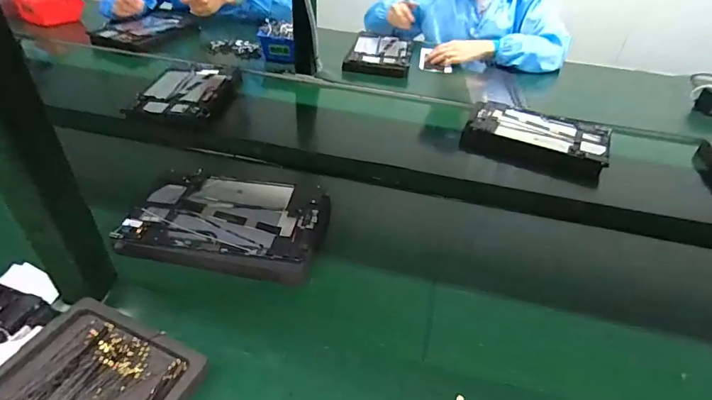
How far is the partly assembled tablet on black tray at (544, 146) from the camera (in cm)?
82.9
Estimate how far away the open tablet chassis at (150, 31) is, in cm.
113.6
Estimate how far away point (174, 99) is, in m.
0.840
